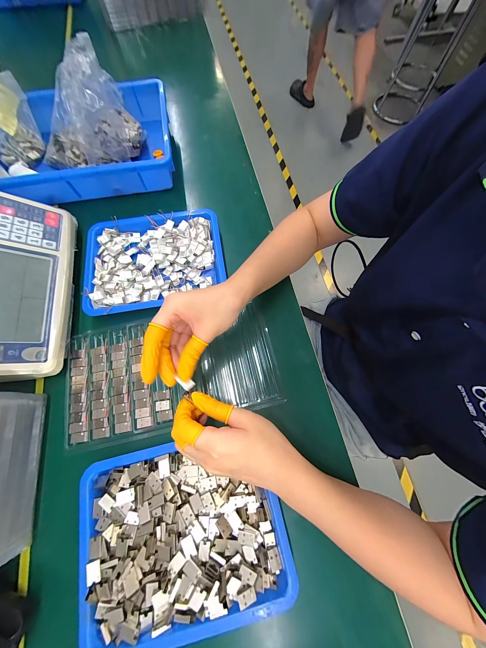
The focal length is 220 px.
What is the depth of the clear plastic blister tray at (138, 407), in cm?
32.1
